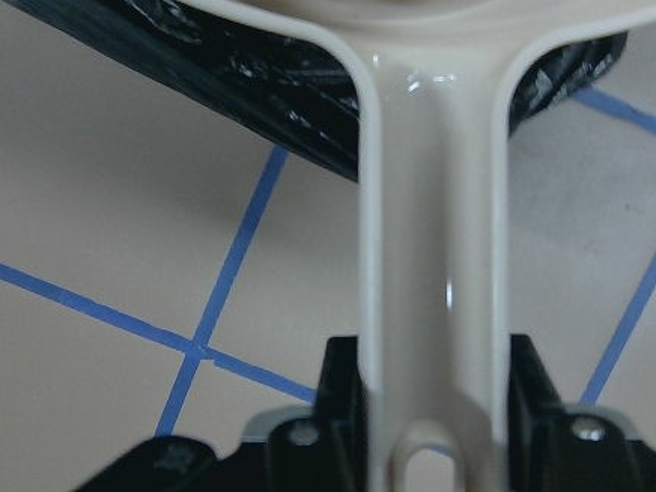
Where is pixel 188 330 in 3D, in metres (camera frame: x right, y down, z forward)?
(-0.083, 0.050, 0.432)

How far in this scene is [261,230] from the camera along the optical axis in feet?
1.365

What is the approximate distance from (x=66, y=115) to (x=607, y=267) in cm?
32.5

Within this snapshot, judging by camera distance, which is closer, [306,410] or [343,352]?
[306,410]

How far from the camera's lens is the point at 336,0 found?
195 mm

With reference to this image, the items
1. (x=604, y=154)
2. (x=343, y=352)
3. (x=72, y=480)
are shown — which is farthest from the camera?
(x=72, y=480)

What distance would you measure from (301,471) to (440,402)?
50 millimetres

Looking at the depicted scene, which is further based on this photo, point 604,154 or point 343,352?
point 604,154

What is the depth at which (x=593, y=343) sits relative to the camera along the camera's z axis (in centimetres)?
41.7

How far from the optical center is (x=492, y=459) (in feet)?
0.444

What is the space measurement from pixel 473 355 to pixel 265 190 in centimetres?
28.3

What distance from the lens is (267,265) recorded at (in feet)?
1.379

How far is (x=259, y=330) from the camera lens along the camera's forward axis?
0.429 meters

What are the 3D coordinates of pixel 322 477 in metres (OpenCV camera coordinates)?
(-0.001, 0.031, 0.098)

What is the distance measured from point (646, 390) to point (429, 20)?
12.73 inches

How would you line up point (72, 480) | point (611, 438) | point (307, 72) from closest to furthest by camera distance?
point (611, 438)
point (307, 72)
point (72, 480)

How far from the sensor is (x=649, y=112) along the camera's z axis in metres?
0.390

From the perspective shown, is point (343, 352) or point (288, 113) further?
point (288, 113)

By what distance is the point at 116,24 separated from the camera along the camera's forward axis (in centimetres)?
30.3

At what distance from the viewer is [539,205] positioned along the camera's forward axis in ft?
1.322

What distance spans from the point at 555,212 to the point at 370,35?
276 mm

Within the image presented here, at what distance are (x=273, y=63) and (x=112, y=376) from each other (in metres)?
0.234

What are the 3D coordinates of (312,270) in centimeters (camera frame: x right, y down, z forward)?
(-0.9, 1.4, 41.9)
